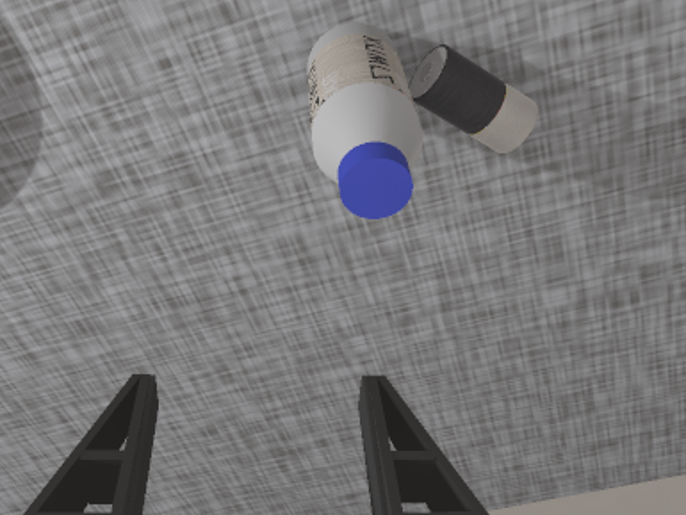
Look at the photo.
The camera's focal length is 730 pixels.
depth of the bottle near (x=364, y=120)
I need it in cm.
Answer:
It's 30.5 cm away.
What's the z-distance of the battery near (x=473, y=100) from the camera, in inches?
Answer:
14.7 in.
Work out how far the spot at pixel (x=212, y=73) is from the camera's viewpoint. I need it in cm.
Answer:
About 38.6 cm from the camera.
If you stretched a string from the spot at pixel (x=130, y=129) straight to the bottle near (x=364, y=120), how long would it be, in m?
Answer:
It comes to 0.164 m.
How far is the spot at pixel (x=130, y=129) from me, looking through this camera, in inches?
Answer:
It's about 15.9 in away.
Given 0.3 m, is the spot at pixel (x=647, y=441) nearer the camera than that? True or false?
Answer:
false
